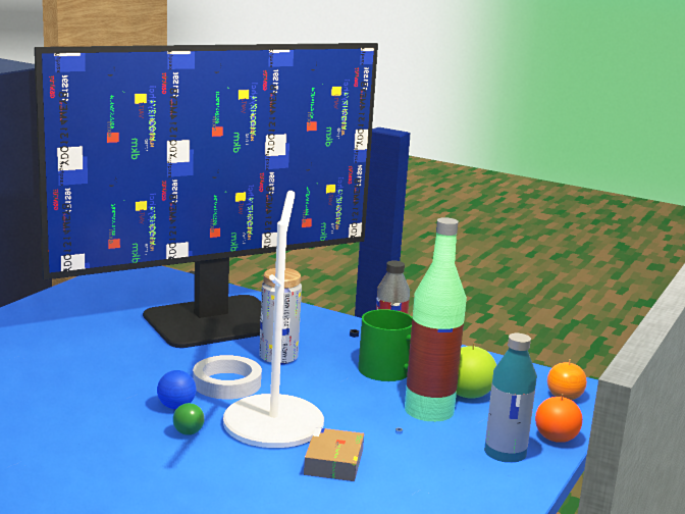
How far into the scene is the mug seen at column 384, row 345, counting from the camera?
approximately 1.64 m

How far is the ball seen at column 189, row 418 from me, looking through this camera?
approximately 1.44 m

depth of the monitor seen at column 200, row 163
approximately 1.73 m

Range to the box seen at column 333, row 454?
approximately 1.38 m

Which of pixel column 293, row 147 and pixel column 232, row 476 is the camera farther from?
pixel column 293, row 147

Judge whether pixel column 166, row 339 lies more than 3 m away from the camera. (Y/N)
N

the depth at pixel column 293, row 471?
approximately 1.39 m

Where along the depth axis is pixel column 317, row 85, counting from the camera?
approximately 1.79 m

